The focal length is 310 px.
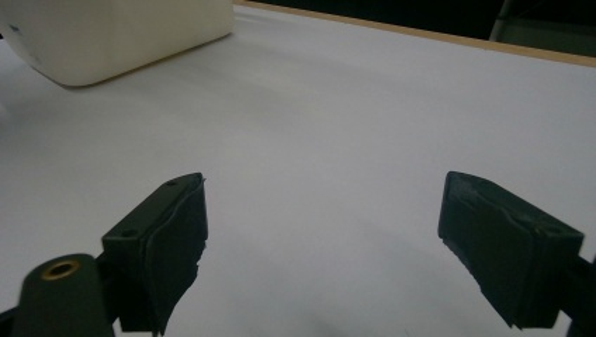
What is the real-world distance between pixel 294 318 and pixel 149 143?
0.584ft

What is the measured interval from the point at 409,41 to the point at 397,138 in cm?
23.3

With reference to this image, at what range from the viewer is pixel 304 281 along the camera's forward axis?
0.148 metres

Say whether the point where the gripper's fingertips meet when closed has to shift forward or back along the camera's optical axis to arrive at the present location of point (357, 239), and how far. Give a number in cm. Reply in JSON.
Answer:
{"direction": "forward", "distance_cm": 5.3}

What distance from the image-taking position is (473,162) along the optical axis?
0.212m

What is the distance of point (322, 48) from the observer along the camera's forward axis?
392 millimetres

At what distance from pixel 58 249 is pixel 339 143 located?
18.7 cm

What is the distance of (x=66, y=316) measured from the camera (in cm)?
4.8

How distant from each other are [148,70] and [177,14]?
0.075m

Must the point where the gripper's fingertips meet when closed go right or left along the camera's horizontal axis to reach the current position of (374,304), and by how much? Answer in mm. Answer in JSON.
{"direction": "right", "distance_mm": 26}

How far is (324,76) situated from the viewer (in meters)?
0.325

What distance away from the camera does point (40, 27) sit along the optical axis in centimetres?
27.4

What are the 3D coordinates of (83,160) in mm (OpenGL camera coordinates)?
(-160, 6, -227)

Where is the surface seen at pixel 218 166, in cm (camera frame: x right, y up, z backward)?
(-5.6, 0.1, -21.6)

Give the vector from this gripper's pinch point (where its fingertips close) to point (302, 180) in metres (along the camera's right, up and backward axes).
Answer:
(-0.005, -0.001, -0.090)

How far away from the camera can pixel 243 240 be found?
0.167 meters

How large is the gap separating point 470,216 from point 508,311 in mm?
24

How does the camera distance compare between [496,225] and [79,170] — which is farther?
[79,170]

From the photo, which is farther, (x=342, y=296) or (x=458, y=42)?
(x=458, y=42)

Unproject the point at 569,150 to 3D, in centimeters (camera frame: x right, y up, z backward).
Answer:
(19.7, 1.3, -21.9)

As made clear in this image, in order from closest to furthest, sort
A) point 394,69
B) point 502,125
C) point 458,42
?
point 502,125 → point 394,69 → point 458,42

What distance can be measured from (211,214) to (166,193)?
0.343ft

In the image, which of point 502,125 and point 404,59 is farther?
point 404,59

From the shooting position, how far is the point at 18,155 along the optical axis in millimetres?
235

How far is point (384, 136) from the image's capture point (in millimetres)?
238

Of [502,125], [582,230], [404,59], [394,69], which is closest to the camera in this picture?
[582,230]

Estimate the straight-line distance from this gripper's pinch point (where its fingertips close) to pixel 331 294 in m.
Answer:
0.061
